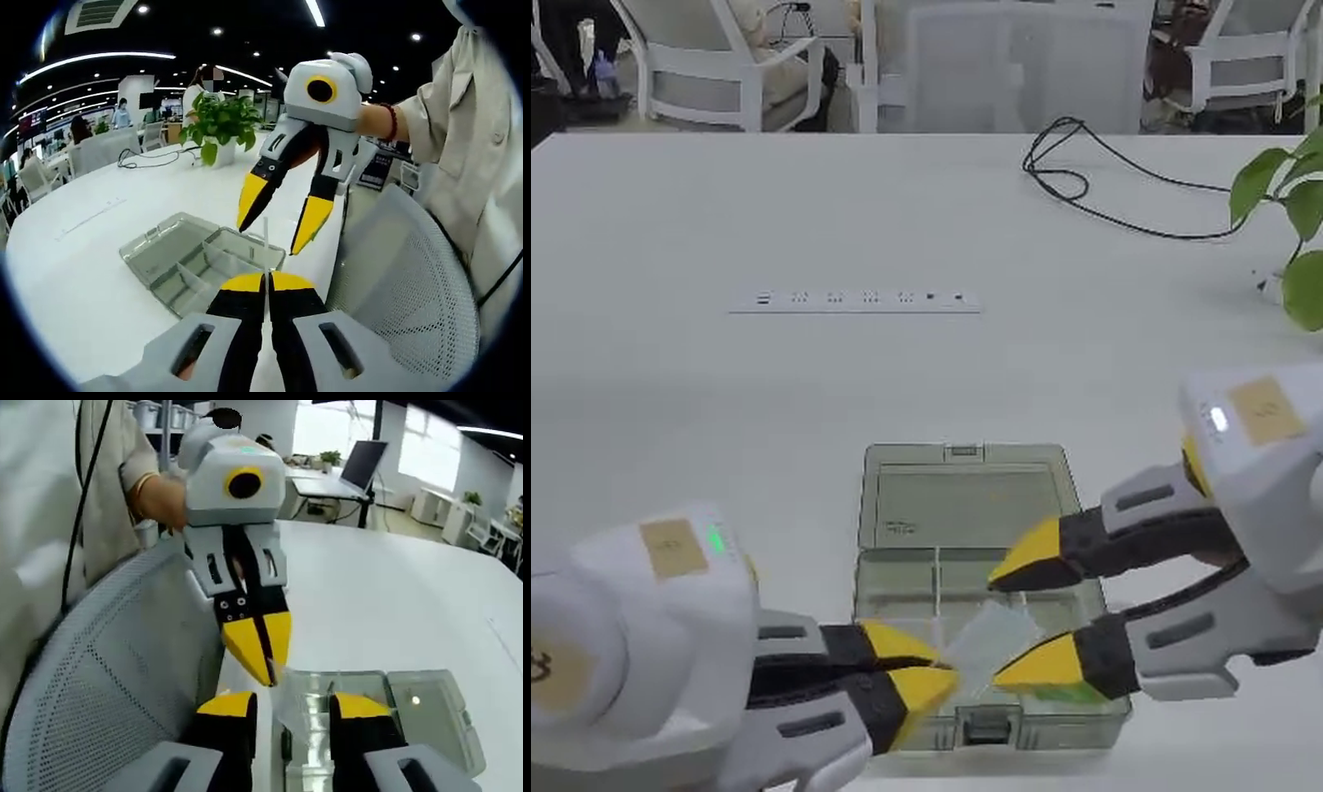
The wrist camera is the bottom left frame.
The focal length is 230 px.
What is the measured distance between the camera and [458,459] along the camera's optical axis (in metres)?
2.808

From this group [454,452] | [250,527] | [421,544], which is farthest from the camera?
[454,452]

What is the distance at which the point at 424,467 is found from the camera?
3.234 m

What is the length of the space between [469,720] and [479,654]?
18.8 centimetres

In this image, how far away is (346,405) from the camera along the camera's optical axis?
300.7 centimetres

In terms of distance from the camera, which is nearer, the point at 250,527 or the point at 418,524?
the point at 250,527

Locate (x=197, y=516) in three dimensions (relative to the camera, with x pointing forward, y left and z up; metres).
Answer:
(0.158, 0.049, 0.058)

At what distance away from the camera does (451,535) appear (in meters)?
2.535

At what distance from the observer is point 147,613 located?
0.768 feet

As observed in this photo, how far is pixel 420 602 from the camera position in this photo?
1.294 ft

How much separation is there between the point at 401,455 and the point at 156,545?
16.455ft

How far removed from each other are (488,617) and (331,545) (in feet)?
1.560

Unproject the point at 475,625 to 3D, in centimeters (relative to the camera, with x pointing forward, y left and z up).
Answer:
(32.5, -45.4, -6.6)

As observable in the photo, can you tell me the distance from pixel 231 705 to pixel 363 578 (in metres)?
0.450

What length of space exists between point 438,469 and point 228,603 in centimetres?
541.8

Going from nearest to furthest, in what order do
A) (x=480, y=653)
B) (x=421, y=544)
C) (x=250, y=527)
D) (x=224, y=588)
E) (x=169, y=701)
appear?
(x=224, y=588), (x=250, y=527), (x=169, y=701), (x=480, y=653), (x=421, y=544)

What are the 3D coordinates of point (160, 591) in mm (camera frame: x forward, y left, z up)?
(255, 122, 5)

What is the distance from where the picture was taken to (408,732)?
172 mm

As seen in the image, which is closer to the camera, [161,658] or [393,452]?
[161,658]

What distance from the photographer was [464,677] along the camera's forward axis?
0.235 m

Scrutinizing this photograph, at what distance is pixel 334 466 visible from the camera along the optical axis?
2.721 meters

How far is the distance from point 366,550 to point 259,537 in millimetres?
515

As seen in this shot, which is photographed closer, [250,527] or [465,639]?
[250,527]
